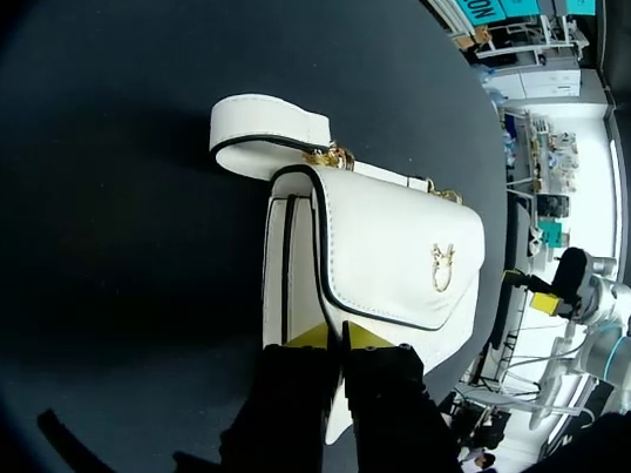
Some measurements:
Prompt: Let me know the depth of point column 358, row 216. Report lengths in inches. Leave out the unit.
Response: 4.0

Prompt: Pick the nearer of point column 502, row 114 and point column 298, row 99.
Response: point column 298, row 99

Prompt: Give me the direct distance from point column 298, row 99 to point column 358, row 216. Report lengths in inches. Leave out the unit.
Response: 3.3

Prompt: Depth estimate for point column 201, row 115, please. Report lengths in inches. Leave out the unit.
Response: 3.9

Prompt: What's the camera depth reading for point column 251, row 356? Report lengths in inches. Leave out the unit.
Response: 4.9

